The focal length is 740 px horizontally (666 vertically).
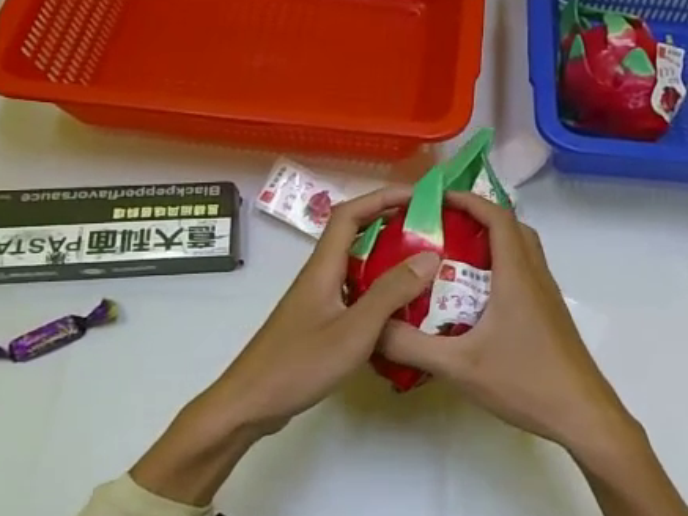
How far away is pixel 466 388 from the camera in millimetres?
391

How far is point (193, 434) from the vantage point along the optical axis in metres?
0.394

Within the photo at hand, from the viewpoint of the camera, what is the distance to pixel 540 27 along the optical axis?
54.9 centimetres

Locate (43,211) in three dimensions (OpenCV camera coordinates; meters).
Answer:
(-0.211, -0.039, 0.559)

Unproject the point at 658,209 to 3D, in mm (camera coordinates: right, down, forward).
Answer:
(261, -43, 596)

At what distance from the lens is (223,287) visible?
1.890 ft

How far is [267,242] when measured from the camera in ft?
1.938

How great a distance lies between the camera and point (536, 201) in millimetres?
601

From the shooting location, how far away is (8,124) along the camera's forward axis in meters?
0.633

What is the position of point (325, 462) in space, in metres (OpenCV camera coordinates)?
(-0.010, 0.147, 0.528)

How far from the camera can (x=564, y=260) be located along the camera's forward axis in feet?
1.956

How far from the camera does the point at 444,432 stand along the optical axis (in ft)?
1.715
